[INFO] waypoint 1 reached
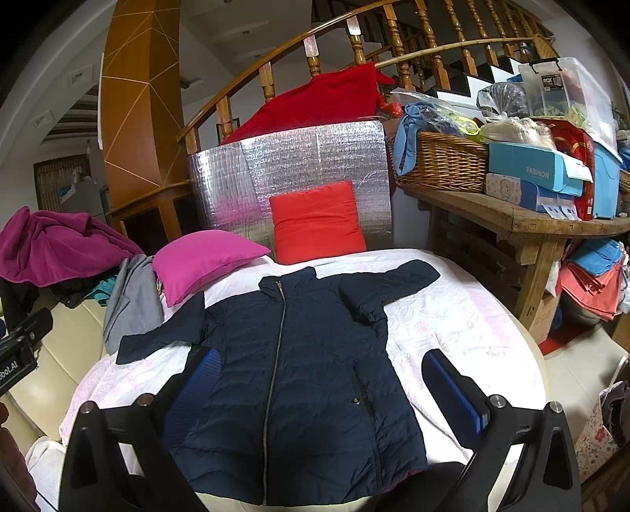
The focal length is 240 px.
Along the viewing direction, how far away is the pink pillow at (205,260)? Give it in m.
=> 0.745 m
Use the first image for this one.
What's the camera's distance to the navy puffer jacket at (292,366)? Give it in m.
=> 0.458 m
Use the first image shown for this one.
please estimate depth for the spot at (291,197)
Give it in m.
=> 1.126 m
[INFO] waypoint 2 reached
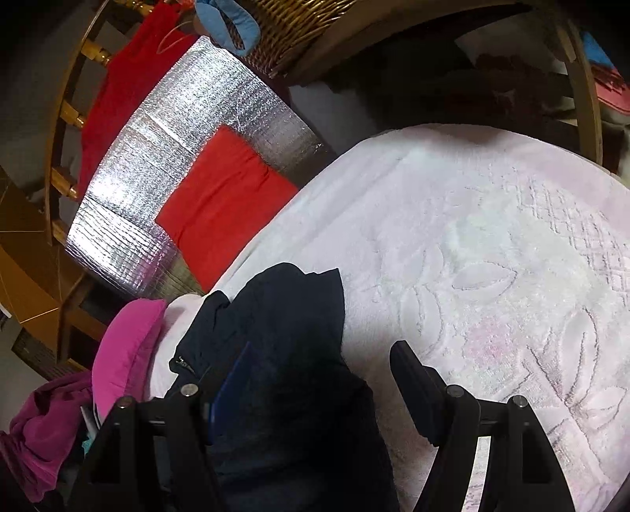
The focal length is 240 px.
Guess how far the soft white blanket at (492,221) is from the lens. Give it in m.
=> 0.182 m
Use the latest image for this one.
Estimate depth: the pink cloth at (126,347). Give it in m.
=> 0.411 m
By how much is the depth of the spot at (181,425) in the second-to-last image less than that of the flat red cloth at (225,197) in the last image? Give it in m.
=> 0.524 m
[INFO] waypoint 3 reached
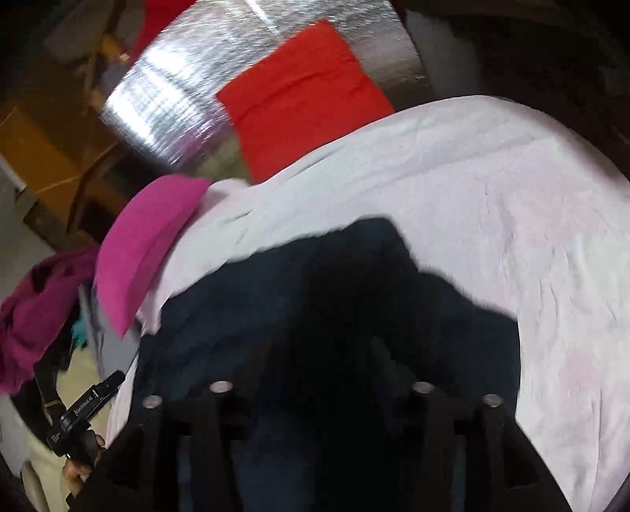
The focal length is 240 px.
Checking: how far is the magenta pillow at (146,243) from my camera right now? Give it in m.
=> 0.397 m
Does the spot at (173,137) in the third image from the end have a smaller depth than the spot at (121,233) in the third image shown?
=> No
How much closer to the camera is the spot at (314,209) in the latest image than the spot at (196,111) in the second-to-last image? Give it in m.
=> 0.231 m
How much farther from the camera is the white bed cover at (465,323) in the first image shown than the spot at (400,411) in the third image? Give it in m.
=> 0.414 m
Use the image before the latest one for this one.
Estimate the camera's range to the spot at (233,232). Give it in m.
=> 0.573 m
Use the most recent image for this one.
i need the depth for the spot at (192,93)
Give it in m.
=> 0.543 m
